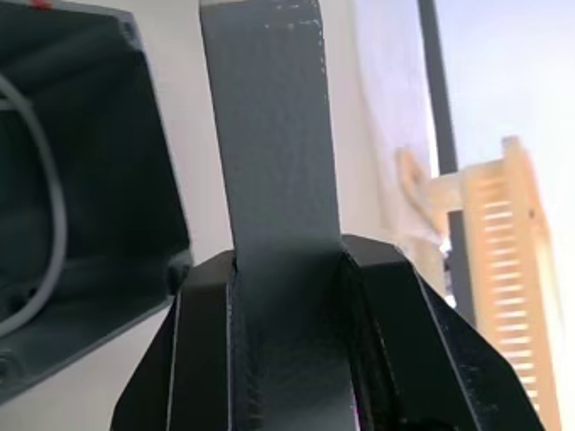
* **the surface at (379, 81)/the surface at (276, 103) farther from lens:** surface at (379, 81)
* **nearer of the surface at (178, 338) and the surface at (19, 61):** surface at (178, 338)
* **3D distance between the surface at (379, 81) and the surface at (421, 381) (inches):** 20
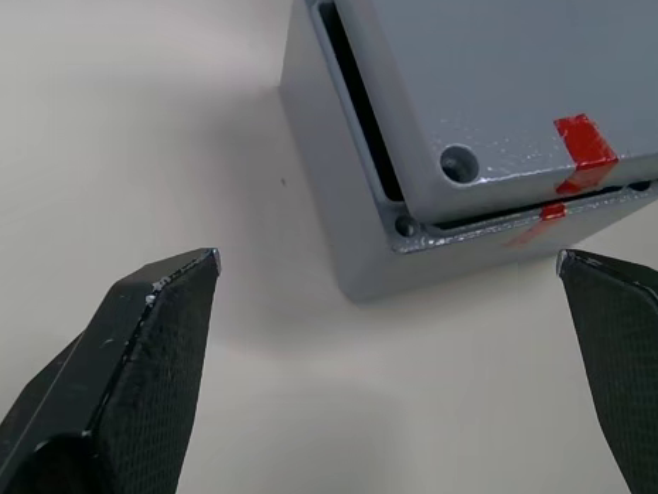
* **the surface at (641, 370)/the surface at (300, 312) farther from lens:** surface at (300, 312)
* **nearer of the surface at (112, 336) and the surface at (183, 138):** surface at (112, 336)
* **3D distance between the surface at (634, 353) and the surface at (183, 138) (inches):** 5
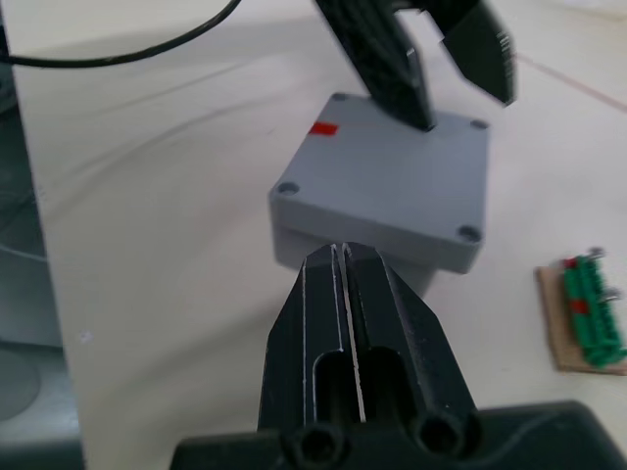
* **the surface at (469, 66)/the surface at (232, 122) farther from lens:** surface at (232, 122)
* **nearer of the surface at (78, 286) and the surface at (194, 446):** surface at (194, 446)
* **3D distance between the surface at (78, 286) and the surface at (536, 447) (inches):** 7
